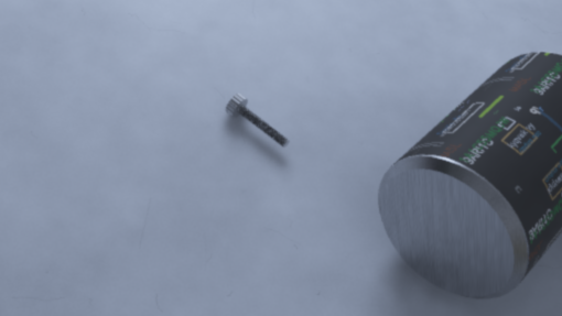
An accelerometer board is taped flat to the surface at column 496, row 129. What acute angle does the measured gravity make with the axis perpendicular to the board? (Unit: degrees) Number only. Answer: 15
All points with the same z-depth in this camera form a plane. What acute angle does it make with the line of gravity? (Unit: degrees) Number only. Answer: 48
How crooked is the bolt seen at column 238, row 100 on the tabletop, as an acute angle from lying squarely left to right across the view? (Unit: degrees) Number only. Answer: 39
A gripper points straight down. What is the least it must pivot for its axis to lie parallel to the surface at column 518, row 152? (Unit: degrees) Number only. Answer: 83
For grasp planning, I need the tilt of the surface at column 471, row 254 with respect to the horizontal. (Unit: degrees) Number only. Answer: 90
